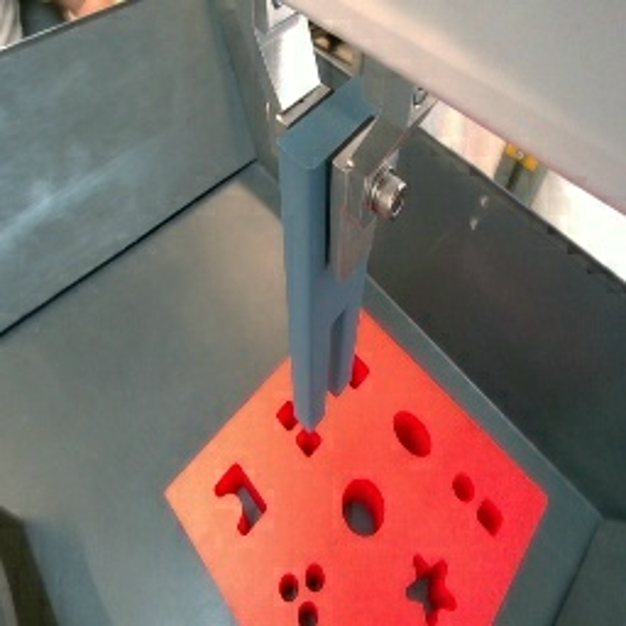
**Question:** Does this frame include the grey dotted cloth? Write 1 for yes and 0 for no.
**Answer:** 0

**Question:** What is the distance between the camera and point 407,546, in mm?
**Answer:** 302 millimetres

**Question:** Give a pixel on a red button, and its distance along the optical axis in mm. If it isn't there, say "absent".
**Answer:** absent

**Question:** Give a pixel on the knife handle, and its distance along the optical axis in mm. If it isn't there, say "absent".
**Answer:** absent

